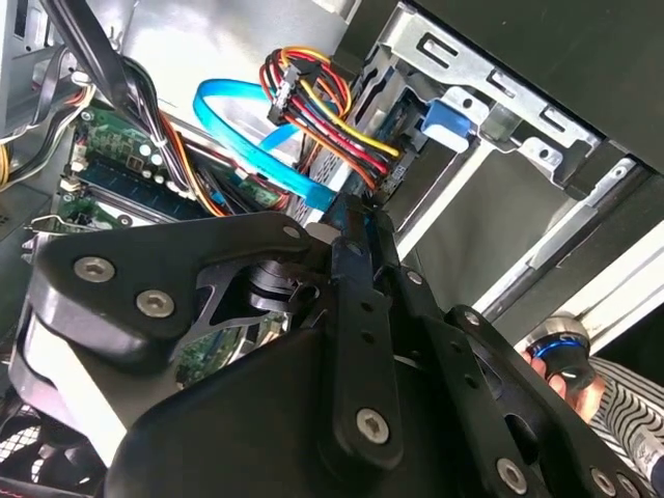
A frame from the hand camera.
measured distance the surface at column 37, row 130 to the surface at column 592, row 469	14 in
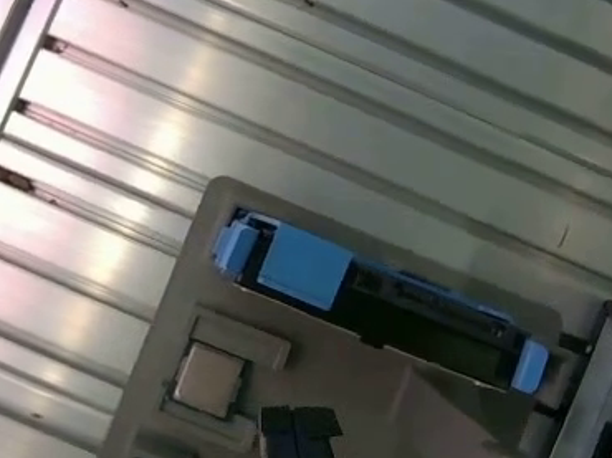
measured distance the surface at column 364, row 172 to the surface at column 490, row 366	7 in
